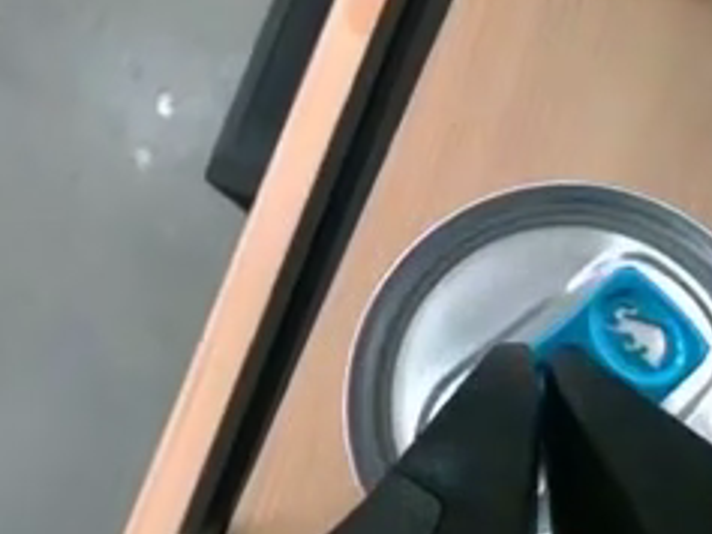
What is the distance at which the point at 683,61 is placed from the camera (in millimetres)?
235

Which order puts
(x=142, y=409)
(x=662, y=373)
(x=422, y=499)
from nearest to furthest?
(x=422, y=499), (x=662, y=373), (x=142, y=409)

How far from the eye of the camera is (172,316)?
118.7 cm

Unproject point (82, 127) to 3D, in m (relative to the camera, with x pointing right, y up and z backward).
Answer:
(-0.337, 0.175, -1.242)

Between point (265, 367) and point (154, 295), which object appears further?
point (154, 295)

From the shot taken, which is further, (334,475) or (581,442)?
(334,475)

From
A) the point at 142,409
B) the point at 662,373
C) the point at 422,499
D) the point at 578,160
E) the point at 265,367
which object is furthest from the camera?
the point at 142,409

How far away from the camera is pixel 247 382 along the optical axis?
0.29m

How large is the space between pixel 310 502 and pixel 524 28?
0.13 m

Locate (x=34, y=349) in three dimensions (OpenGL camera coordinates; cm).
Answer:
(-38.5, -9.8, -122.7)

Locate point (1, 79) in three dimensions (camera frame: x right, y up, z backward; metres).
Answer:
(-0.449, 0.241, -1.279)

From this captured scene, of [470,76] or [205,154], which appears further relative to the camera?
[205,154]

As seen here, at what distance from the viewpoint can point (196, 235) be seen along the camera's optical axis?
1189 millimetres

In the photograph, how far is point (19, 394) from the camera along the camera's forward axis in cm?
122.6

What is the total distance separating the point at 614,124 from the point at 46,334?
108.4cm

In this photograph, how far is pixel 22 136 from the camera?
1262 mm

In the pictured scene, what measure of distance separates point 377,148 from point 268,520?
4.16 inches

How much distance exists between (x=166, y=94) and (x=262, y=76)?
0.56m

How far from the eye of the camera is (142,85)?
1.23m

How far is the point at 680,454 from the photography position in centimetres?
7.6

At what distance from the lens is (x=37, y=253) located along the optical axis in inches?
48.81

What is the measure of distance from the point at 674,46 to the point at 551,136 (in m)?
0.04
